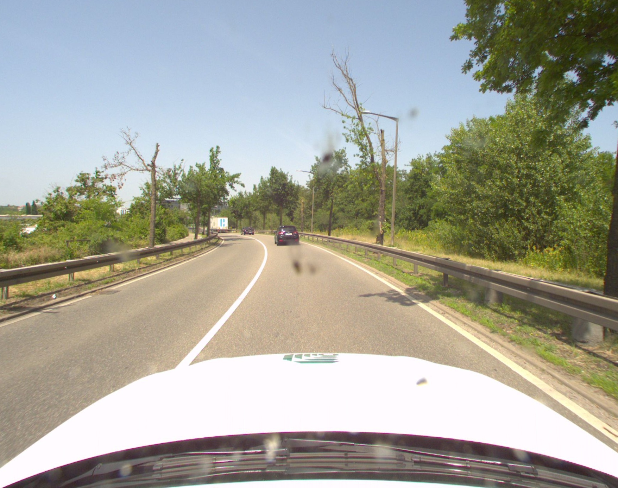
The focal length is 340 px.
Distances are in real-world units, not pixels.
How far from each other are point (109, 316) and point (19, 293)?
2.92m

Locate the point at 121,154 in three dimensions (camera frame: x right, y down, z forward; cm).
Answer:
(-883, -417, 1578)

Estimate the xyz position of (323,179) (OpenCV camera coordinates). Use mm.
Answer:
(1156, -5040, 26703)

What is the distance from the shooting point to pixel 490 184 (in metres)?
15.6

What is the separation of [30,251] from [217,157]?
2615 cm

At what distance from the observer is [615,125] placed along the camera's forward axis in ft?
13.9

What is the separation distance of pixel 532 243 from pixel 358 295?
10.5 metres

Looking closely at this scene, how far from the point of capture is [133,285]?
958 centimetres

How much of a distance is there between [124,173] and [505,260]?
17460 mm

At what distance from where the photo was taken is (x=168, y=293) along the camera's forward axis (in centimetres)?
827

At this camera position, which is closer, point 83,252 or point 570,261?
point 570,261

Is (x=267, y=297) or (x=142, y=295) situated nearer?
(x=267, y=297)

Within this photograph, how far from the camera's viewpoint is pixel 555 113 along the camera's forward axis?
4886mm

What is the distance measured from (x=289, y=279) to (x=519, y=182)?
33.9ft

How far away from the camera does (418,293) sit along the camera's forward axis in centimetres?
739

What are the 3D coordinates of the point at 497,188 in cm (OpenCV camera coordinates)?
(752, -220, 1363)

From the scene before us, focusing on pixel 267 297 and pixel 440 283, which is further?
pixel 440 283

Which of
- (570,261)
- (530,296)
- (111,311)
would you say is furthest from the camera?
(570,261)

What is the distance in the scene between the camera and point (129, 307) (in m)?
6.89

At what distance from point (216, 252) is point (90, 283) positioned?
13.0 m

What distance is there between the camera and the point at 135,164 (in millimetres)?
16042

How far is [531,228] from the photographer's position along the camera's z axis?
13302 mm

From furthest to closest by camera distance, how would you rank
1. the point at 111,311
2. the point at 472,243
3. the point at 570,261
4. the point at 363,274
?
the point at 472,243
the point at 570,261
the point at 363,274
the point at 111,311
